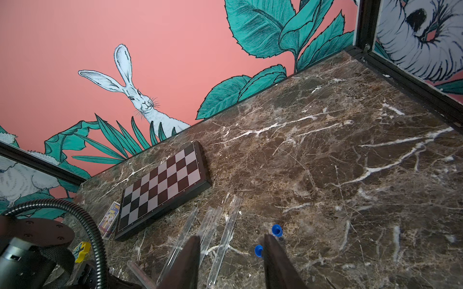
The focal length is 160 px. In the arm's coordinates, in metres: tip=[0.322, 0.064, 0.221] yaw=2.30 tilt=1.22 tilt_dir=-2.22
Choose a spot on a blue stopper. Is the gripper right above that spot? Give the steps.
Blue stopper: pixel (277, 231)
Spot straight below the gripper: (293, 276)
Offset right in the picture ≈ -0.012 m
Offset up in the picture ≈ 0.057 m
Picture right, in the arm's axes = (cos(yaw), sin(yaw)) = (cos(2.30), sin(2.30)) = (-0.666, 0.746)
Picture up, in the arm's axes = (-sin(yaw), cos(yaw)) = (-0.746, -0.666)
Move = offset right * picture right + offset up * picture up = -0.012 * (-0.666, 0.746) + 0.057 * (-0.746, -0.666) = (-0.035, -0.047) m
Goal = tip + move = (0.322, 0.064) + (-0.035, -0.047) = (0.287, 0.017) m
Length of the move = sqrt((-0.035)^2 + (-0.047)^2) = 0.059 m
Lined up (within 0.02 m)? 0.059 >= 0.02, so no
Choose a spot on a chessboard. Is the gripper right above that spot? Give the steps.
Chessboard: pixel (177, 181)
Spot straight below the gripper: (293, 276)
Offset right in the picture ≈ -0.239 m
Offset up in the picture ≈ 0.188 m
Picture right, in the arm's axes = (cos(yaw), sin(yaw)) = (cos(2.30), sin(2.30)) = (-0.666, 0.746)
Picture up, in the arm's axes = (-sin(yaw), cos(yaw)) = (-0.746, -0.666)
Move = offset right * picture right + offset up * picture up = -0.239 * (-0.666, 0.746) + 0.188 * (-0.746, -0.666) = (0.019, -0.304) m
Goal = tip + move = (0.322, 0.064) + (0.019, -0.304) = (0.341, -0.240) m
Length of the move = sqrt(0.019^2 + (-0.304)^2) = 0.305 m
Lined up (within 0.02 m)? 0.305 >= 0.02, so no
